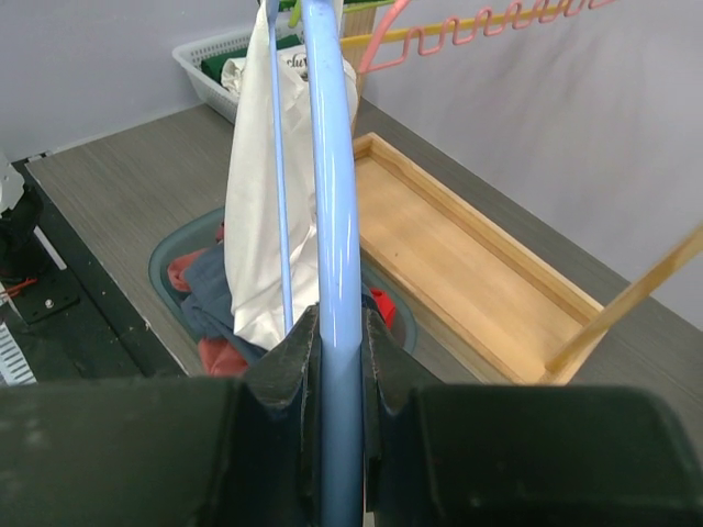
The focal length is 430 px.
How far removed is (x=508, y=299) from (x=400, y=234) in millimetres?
217

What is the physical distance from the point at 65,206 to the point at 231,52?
0.499 metres

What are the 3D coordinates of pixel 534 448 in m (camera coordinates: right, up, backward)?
(0.013, -0.013, -0.030)

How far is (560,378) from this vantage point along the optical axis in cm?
59.4

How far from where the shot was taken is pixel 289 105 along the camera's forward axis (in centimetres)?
32.4

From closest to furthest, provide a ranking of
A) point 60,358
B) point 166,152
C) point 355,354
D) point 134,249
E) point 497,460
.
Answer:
point 497,460, point 355,354, point 60,358, point 134,249, point 166,152

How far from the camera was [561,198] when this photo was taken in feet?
2.706

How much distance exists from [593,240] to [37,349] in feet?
3.040

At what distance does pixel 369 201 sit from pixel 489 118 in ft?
0.968

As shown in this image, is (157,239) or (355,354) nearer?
(355,354)

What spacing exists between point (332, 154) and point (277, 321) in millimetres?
339

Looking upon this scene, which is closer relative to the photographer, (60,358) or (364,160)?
(60,358)

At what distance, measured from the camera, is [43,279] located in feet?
2.017

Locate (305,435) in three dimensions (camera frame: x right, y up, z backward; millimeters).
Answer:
(-8, -30, -73)

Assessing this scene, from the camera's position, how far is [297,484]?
0.067 m

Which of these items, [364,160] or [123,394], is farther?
[364,160]

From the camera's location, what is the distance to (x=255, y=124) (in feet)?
1.058

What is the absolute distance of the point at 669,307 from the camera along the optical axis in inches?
30.58

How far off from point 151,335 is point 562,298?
0.653 m

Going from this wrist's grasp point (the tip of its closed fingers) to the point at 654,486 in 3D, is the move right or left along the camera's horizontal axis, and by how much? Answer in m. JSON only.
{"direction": "right", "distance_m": 0.023}

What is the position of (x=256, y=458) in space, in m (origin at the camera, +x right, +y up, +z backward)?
(-0.011, -0.021, -0.047)

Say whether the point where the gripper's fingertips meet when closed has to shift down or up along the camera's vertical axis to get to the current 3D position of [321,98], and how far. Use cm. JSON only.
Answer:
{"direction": "up", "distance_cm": 6.4}

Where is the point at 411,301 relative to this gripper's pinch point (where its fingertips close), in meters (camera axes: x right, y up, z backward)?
(0.092, -0.041, -0.515)

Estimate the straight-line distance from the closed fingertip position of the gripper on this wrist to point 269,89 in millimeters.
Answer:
219

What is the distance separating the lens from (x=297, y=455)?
0.064 m

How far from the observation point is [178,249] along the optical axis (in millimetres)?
609

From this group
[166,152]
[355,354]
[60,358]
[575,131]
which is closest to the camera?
[355,354]
